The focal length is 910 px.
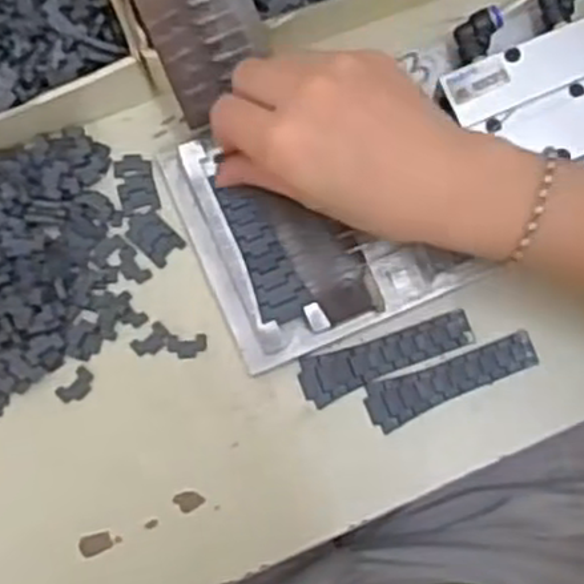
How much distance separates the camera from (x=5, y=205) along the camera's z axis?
1.440ft

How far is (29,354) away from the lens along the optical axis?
17.00 inches

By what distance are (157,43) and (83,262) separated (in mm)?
108

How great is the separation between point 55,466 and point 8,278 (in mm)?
89

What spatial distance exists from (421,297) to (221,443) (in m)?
0.118

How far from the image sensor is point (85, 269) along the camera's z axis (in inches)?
17.58

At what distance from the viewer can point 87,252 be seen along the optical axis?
44.8cm

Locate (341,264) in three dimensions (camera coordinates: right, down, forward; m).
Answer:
(0.023, -0.013, 0.426)

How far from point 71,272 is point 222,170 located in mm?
87

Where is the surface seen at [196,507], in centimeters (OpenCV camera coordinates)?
(-4.5, 10.1, 42.7)

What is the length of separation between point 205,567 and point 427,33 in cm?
28.5

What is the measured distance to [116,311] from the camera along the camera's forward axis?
0.443 m

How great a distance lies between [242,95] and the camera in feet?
1.272

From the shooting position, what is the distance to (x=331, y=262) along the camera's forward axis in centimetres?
42.6

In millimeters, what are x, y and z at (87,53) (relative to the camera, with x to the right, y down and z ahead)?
(-91, -106, 428)

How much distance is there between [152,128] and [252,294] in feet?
0.337

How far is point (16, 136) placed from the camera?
455mm

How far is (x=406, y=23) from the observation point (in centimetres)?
47.0
